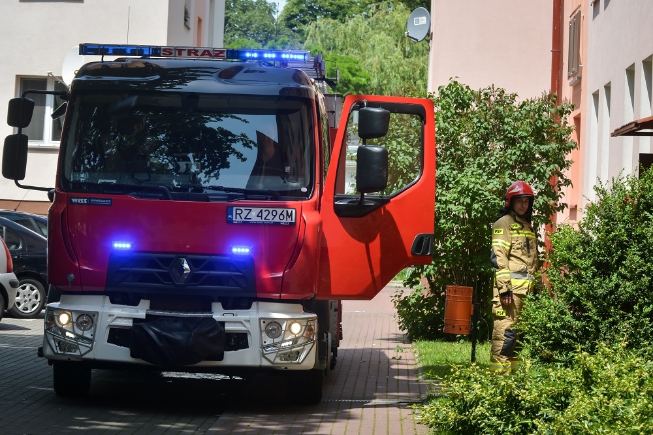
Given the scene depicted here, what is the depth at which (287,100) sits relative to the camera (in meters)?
8.20

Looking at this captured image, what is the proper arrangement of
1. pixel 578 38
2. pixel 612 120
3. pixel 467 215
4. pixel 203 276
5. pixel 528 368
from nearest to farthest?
pixel 528 368, pixel 203 276, pixel 467 215, pixel 612 120, pixel 578 38

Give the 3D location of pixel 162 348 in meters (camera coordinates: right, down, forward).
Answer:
(-1.31, 1.05, 7.79)

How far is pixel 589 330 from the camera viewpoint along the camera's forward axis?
661 centimetres

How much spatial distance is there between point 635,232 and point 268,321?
2.97 metres

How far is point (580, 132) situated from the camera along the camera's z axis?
60.8 feet

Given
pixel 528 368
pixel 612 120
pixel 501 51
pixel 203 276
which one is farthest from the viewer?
pixel 501 51

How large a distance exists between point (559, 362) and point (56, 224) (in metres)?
4.16

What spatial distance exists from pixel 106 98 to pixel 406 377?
4679mm

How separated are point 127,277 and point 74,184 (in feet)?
3.06

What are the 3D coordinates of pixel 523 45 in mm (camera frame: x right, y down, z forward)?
(4927, -4306, 24359)

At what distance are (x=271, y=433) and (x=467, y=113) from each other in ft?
24.0

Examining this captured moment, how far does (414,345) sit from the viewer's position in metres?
13.6

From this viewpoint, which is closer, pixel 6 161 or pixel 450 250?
pixel 6 161

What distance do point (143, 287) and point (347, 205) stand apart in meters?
1.84

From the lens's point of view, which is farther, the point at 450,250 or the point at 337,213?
the point at 450,250

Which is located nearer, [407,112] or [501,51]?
[407,112]

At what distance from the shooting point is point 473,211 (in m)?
12.7

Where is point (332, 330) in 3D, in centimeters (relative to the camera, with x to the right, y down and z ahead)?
(6, 115, 989)

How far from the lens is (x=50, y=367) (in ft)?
36.0

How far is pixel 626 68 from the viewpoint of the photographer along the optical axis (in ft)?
46.8

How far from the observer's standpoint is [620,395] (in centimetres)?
556

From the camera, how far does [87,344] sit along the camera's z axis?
7.89 metres
